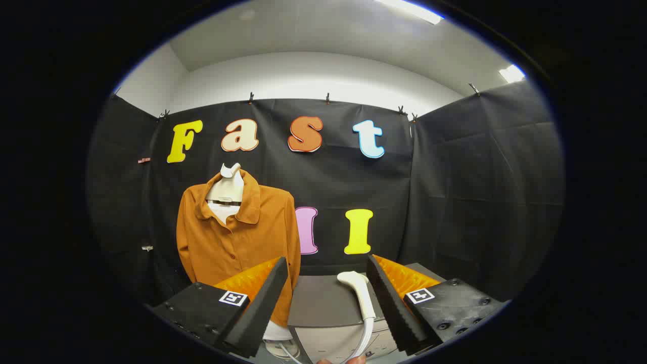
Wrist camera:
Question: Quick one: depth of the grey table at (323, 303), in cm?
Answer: 37.8 cm, roughly.

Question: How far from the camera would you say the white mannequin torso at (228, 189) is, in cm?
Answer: 45.0 cm.

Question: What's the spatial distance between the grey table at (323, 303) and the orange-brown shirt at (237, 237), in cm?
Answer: My estimate is 34.3 cm.

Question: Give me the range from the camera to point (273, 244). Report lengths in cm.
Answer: I'd say 43.7 cm.

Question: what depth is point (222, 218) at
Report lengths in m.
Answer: Roughly 0.419 m from the viewpoint.

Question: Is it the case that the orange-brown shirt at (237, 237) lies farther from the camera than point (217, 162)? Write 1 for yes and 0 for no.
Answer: 0

